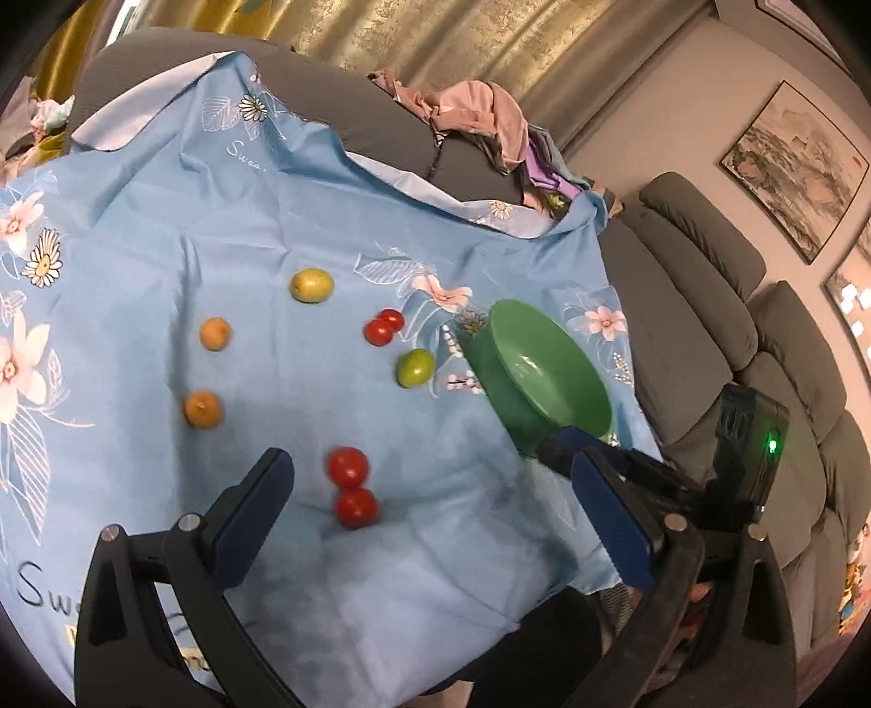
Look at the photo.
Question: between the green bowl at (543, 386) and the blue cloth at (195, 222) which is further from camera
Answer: the green bowl

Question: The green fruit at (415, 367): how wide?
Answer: around 4.2 centimeters

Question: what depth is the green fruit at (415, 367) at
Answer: around 31.7 centimeters

